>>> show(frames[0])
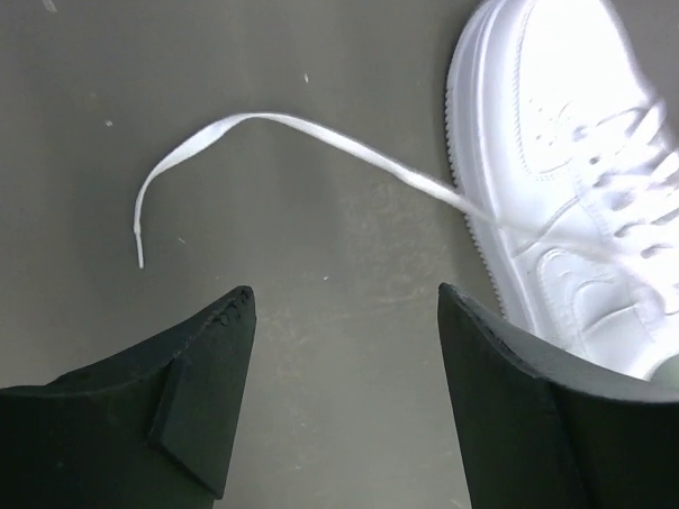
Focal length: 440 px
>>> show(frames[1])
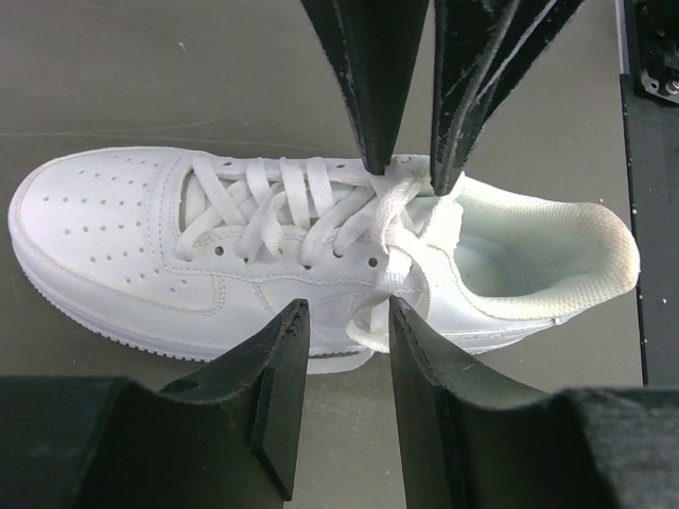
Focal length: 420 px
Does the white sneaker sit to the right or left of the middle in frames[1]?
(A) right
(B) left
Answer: (B) left
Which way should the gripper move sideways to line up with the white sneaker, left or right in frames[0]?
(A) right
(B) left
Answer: (A) right
